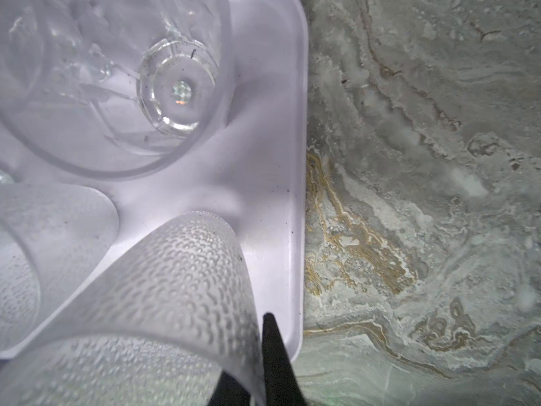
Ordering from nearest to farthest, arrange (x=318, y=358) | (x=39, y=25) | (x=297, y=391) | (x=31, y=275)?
(x=297, y=391)
(x=31, y=275)
(x=39, y=25)
(x=318, y=358)

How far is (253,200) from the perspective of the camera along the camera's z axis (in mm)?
170

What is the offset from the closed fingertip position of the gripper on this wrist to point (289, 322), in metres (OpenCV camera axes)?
(0.020, 0.044, 0.097)

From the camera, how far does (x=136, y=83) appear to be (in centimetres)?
14.8

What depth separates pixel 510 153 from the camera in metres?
0.175

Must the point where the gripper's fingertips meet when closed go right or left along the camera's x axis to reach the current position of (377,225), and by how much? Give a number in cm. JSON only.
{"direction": "right", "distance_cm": 8.7}

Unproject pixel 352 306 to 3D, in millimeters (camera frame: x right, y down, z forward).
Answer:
(69, 80, 196)

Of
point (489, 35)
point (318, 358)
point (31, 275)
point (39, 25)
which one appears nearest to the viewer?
point (31, 275)

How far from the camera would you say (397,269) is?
0.190 metres

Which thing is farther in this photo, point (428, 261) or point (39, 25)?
point (428, 261)

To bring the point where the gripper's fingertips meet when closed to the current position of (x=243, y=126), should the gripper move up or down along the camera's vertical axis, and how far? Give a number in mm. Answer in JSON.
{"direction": "up", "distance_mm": 99}

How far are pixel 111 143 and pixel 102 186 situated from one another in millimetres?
31

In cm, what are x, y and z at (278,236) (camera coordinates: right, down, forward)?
(0.6, 2.4, 17.6)

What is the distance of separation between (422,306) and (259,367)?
0.188 meters

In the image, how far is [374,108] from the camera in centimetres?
16.3

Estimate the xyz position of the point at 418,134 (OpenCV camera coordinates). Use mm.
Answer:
(106, -46, 168)

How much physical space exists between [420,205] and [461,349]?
0.132m

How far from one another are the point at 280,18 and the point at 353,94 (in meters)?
0.067

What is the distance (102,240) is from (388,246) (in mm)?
208

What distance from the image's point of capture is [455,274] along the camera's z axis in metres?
0.194

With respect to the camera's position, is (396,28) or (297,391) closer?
(297,391)

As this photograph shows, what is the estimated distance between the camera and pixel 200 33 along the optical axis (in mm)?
144

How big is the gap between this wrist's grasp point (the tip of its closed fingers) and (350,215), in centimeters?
11.3

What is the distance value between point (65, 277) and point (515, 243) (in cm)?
30.8

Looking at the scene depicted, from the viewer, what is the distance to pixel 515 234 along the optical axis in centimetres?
18.8

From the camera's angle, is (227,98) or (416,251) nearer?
(227,98)

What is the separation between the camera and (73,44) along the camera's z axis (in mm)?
141
